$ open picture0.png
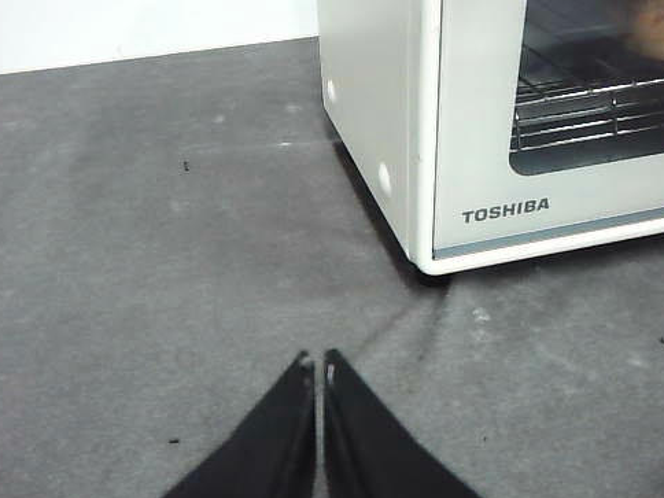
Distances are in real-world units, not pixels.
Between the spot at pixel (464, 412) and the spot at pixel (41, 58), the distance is 23.0 in.
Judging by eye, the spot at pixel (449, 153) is 10.2 in from the camera.
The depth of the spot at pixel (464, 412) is 10.2 in.
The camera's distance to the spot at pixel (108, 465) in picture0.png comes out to 9.7 in.
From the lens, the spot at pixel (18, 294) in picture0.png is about 13.3 in away.
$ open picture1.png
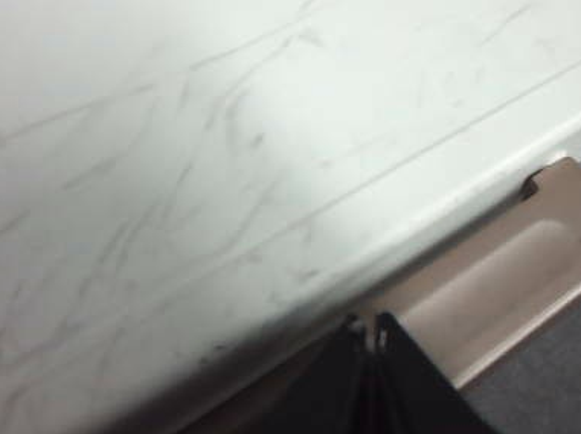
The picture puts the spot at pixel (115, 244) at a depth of 5.0 in.
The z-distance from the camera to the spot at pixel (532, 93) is 5.8 in.
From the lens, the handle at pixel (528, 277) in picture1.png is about 5.5 in away.
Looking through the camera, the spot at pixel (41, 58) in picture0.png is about 25.1 in away.
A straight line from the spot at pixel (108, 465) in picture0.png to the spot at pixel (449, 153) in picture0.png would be 7.3 in long.
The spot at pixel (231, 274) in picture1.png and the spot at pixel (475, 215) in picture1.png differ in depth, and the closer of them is the spot at pixel (231, 274) in picture1.png.
